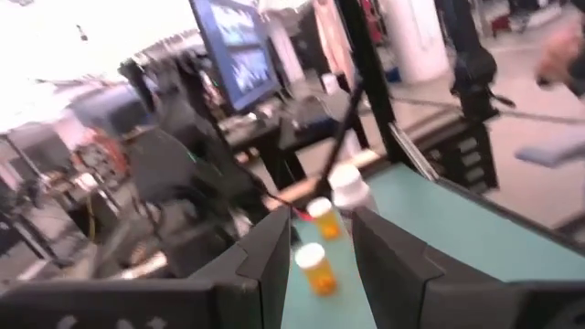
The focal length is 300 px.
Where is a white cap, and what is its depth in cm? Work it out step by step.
Location: (309, 255)
Opposite edges: (299, 266), (319, 245)
Apparent size = √((319 − 299)² + (266 − 245)²) = 29 px
Actual size ≈ 4.5 cm
Distance from the camera = focal length × actual size / apparent size = 300 × 4.5 / 29 = 46.6 cm
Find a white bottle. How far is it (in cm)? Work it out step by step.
Location: (352, 196)
Opposite edges: (334, 205), (368, 187)
Apparent size = √((368 − 334)² + (205 − 187)²) = 38 px
Actual size ≈ 6.2 cm
Distance from the camera = focal length × actual size / apparent size = 300 × 6.2 / 38 = 48.9 cm
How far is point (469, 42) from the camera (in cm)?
64.7
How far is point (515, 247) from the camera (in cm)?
38.0
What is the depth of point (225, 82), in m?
0.912
